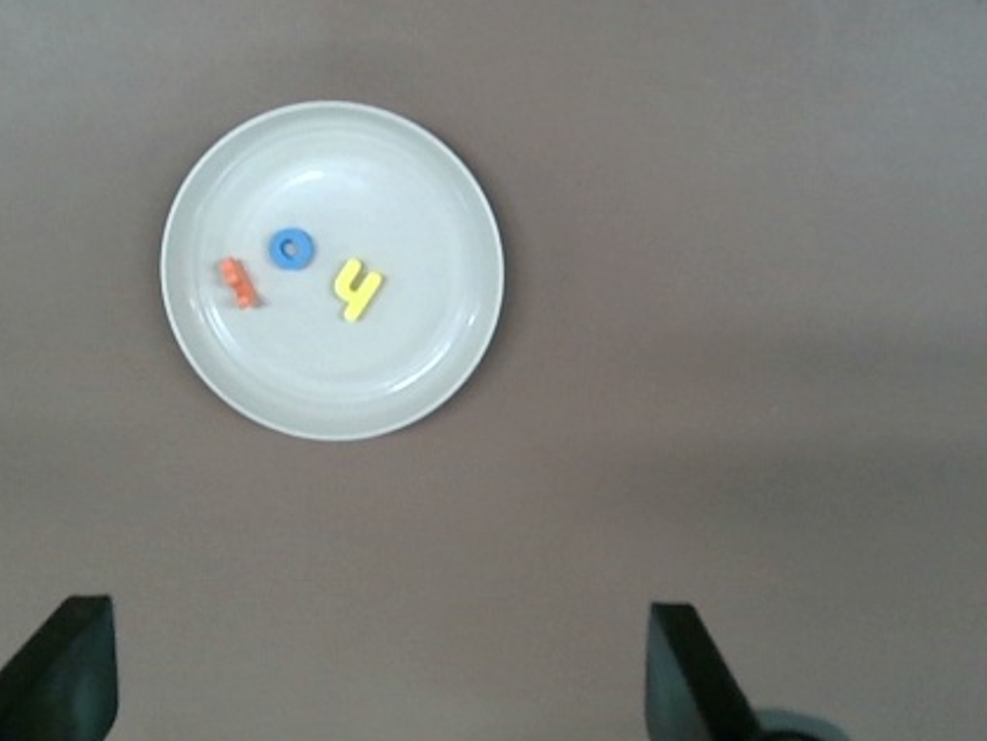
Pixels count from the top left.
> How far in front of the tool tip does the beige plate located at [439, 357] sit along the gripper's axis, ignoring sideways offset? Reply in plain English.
The forward offset of the beige plate located at [439, 357] from the gripper's fingertips along the approach axis is 383 mm.
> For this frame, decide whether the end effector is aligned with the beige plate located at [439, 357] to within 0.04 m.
Yes.
